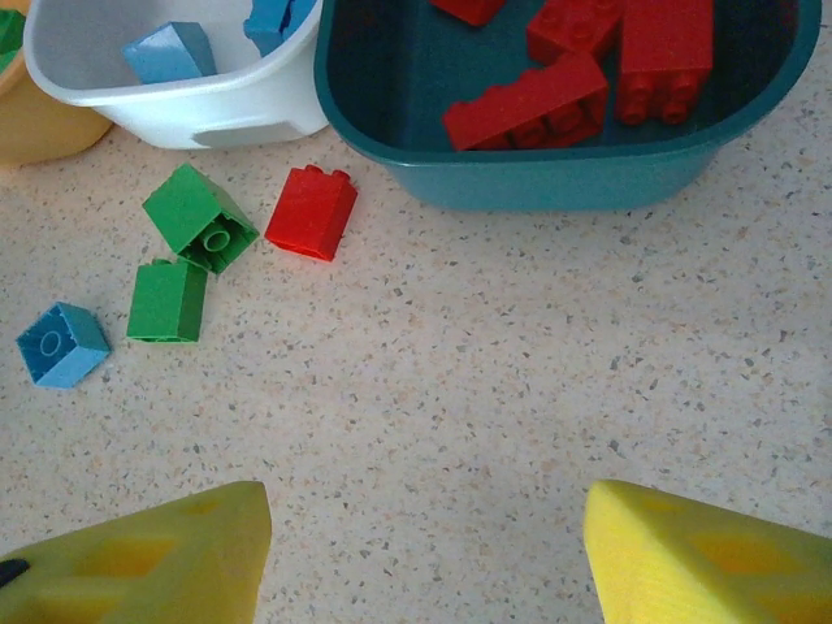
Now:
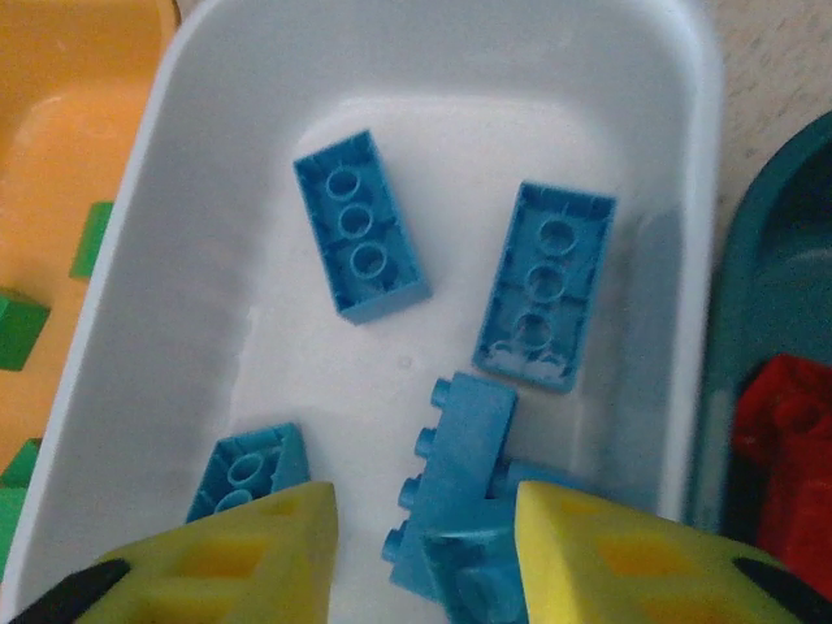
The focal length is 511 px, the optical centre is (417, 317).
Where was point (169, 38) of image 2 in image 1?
out of view
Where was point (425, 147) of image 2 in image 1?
out of view
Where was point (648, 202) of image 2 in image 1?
out of view
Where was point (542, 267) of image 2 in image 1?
out of view
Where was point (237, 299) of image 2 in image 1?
out of view
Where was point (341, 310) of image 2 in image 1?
out of view
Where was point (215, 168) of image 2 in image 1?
out of view
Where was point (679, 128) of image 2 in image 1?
out of view
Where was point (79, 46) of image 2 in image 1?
out of view
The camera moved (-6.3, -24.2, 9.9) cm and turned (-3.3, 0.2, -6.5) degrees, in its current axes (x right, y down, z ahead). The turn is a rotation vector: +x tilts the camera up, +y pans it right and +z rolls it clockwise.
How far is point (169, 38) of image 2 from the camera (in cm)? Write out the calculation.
In image 1: out of view, so can't triangulate
Depth ≈ 17.0 cm
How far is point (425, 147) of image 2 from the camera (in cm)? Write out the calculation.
In image 1: out of view, so can't triangulate
Depth ≈ 19.9 cm
